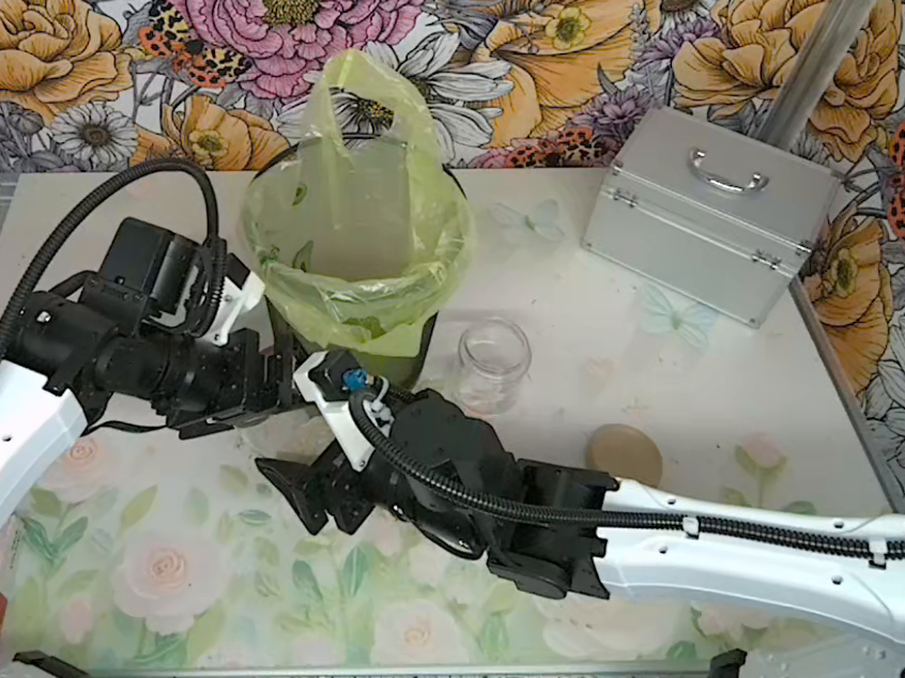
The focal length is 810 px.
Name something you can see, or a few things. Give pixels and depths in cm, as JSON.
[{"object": "yellow-green plastic bin bag", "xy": [359, 230], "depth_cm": 98.7}]
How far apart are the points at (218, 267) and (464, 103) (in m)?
0.663
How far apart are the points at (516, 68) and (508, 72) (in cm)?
1.2
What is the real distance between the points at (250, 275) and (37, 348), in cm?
23.9
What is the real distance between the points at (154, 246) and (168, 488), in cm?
44.3
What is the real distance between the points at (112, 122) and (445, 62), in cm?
49.4
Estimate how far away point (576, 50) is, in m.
1.109
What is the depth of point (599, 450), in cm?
94.2
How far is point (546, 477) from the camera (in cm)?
58.6
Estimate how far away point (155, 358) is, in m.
0.601
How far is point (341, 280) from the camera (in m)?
0.768
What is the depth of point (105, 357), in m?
0.517
